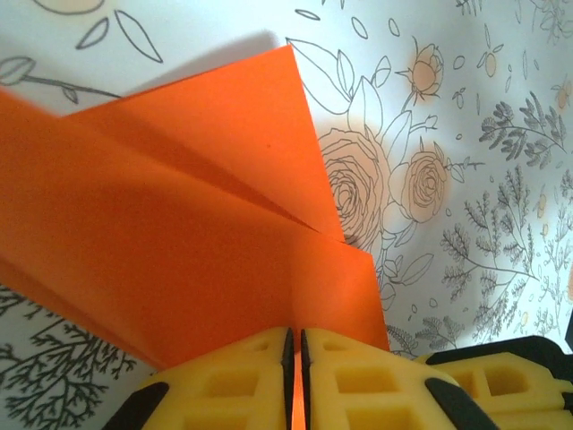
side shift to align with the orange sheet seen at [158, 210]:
Left: 1.1in.
